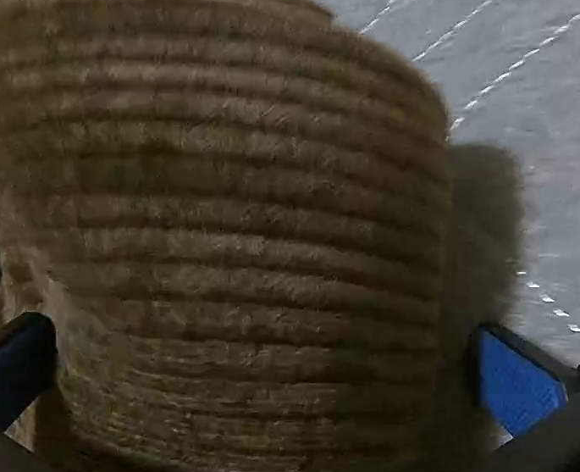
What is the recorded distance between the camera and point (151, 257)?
11.1cm

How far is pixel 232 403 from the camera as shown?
0.385 ft

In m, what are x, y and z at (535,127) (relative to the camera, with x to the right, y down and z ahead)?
(0.082, -0.035, 0.199)

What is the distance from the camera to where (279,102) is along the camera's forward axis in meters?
0.114

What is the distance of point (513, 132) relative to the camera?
20.5 centimetres

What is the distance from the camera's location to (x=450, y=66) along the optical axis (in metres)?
0.235

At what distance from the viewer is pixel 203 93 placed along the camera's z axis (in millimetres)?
110

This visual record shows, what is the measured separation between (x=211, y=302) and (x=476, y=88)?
15.1 centimetres

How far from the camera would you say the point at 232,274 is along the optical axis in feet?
0.372

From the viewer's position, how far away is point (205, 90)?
111mm

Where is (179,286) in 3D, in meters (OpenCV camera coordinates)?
(-0.020, 0.009, 0.112)

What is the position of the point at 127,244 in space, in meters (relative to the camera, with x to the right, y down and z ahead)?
(-0.029, 0.002, 0.111)

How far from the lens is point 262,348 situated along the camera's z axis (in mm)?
116
